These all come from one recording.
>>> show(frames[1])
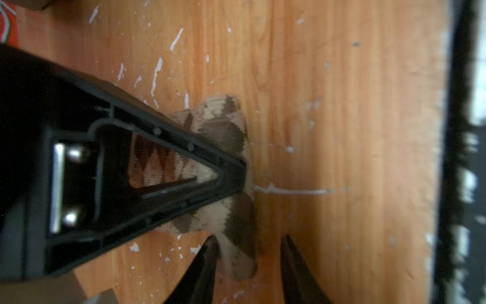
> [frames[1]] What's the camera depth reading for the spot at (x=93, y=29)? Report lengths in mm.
approx. 202 millimetres
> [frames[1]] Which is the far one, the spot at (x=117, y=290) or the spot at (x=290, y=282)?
the spot at (x=117, y=290)
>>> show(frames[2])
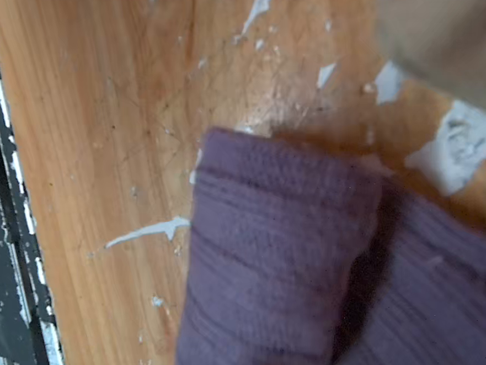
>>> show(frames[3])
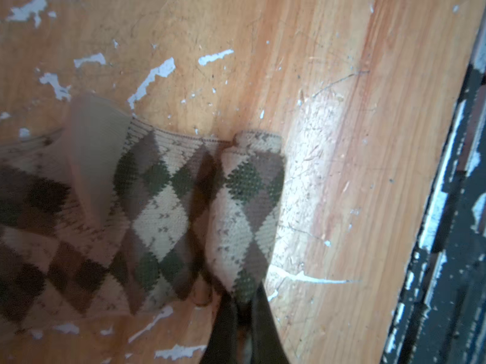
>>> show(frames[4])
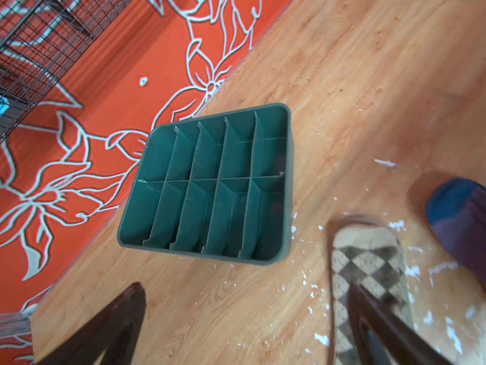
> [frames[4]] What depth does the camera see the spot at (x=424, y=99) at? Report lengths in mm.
approx. 328 millimetres
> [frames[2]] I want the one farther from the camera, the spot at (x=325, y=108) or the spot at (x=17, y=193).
the spot at (x=17, y=193)
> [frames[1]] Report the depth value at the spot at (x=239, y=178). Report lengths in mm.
approx. 91 millimetres
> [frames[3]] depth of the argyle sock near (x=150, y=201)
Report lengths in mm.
approx. 97 millimetres
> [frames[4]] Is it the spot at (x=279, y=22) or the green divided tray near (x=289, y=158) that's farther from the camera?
the spot at (x=279, y=22)
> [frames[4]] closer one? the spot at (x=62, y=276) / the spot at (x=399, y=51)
the spot at (x=399, y=51)
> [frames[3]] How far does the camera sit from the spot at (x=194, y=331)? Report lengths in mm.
approx. 117 millimetres
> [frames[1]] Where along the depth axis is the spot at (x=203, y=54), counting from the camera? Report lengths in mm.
approx. 118 millimetres
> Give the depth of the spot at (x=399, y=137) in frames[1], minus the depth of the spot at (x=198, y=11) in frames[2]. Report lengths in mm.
-30 millimetres
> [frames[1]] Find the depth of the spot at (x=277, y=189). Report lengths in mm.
approx. 98 millimetres
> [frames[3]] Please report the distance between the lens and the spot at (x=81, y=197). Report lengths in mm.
approx. 97 millimetres
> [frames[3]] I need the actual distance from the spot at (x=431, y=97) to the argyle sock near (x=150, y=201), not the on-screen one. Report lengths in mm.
approx. 171 millimetres
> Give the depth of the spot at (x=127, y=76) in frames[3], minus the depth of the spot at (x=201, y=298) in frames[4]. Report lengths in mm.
-257 millimetres
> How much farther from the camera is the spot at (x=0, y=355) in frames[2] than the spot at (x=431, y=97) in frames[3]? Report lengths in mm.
50 millimetres
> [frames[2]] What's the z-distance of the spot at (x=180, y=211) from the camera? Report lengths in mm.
approx. 109 millimetres
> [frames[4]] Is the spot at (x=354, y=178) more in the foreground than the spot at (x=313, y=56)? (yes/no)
yes
